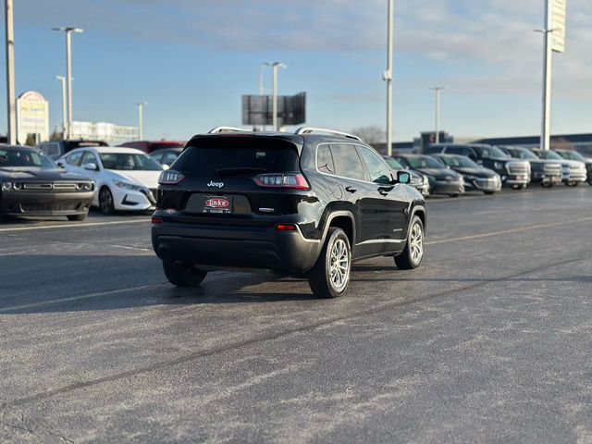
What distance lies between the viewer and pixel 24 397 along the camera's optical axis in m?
4.63

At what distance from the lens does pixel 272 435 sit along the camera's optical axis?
13.3 feet

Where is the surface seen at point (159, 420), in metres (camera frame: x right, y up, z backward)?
(-0.72, -1.05, -4.25)

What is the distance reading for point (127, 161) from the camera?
63.8 ft

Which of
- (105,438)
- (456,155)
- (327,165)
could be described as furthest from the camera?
(456,155)

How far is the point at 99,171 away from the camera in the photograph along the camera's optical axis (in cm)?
1888

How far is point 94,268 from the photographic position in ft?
32.0

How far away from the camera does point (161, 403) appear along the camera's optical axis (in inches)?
178

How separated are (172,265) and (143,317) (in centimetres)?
142

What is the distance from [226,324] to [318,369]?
156 centimetres

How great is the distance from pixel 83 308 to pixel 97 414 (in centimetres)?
310

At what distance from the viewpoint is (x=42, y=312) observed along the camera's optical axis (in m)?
7.10

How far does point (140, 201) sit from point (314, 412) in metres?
14.4

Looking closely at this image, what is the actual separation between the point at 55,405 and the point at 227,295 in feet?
11.9

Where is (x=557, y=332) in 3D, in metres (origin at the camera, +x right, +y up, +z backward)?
(2.10, -0.89, -6.47)

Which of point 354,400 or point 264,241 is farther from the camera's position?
point 264,241

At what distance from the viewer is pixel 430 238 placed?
45.4ft

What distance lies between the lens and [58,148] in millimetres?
24938

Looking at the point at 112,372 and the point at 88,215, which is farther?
the point at 88,215

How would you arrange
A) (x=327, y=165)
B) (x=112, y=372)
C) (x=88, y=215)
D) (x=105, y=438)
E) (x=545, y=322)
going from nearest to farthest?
(x=105, y=438)
(x=112, y=372)
(x=545, y=322)
(x=327, y=165)
(x=88, y=215)

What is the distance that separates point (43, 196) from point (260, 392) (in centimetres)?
1141

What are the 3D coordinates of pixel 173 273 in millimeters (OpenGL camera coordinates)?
(-1268, -531, -8336)

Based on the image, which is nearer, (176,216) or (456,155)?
(176,216)
